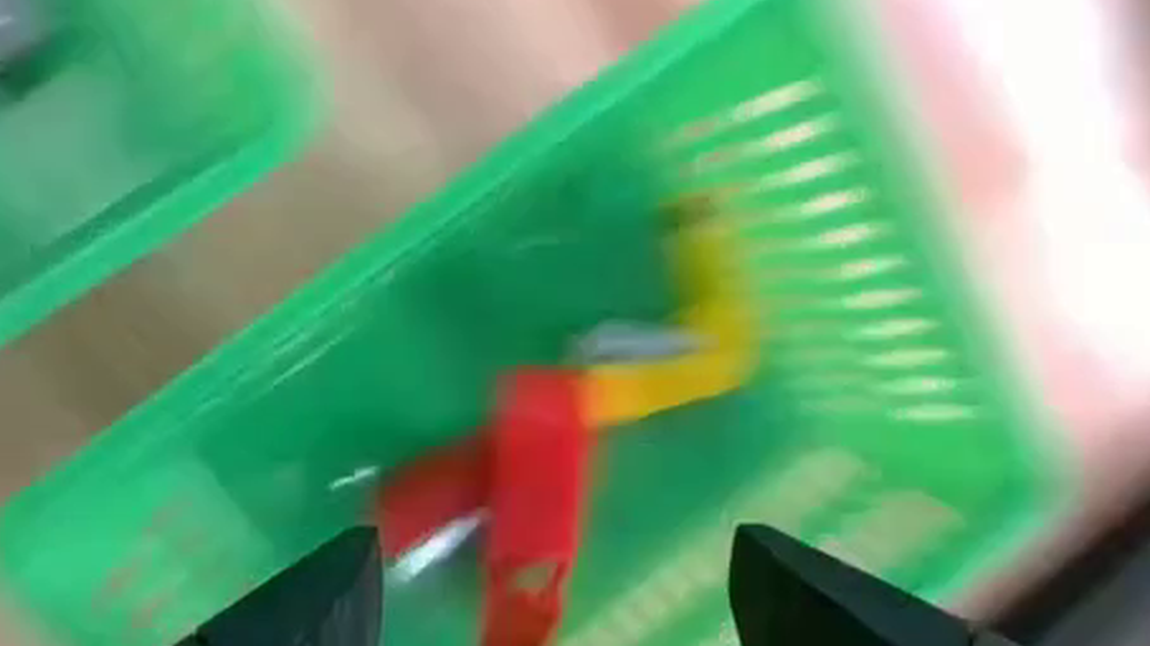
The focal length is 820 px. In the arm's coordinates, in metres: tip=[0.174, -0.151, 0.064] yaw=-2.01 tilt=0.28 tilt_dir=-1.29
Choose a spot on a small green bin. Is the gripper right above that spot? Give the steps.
Small green bin: at (778, 467)
Going straight down, the gripper lands at: (482, 455)
Gap right in the picture ≈ 0.076 m
Gap up in the picture ≈ -0.009 m
Picture right, in the arm's axes = (cos(yaw), sin(yaw)) = (cos(-2.01), sin(-2.01)) = (-0.425, -0.905)
Picture up, in the arm's axes = (-sin(yaw), cos(yaw)) = (0.905, -0.425)
Move = gap right × picture right + gap up × picture up = 0.076 × (-0.425, -0.905) + (-0.009) × (0.905, -0.425) = (-0.040, -0.065) m
Target = tip + move = (0.174, -0.151) + (-0.040, -0.065) = (0.134, -0.216) m
Length of the move = √((-0.040)² + (-0.065)²) = 0.076 m
Lined up (within 0.02 m)? 0.076 ≥ 0.02, so no
